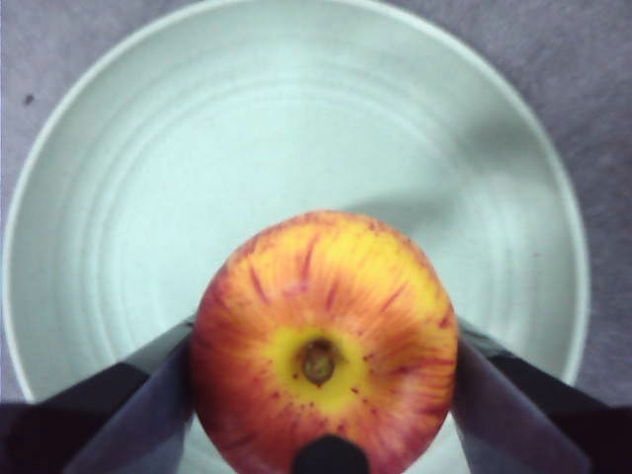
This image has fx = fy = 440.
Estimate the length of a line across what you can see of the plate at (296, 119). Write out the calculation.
True span ≈ 18.9 cm
Opposite edges: (12, 204), (569, 185)
Apparent span = √((569 − 12)² + (204 − 185)²) = 557 px
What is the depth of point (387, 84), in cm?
16.6
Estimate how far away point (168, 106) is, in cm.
16.9
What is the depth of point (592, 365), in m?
0.166
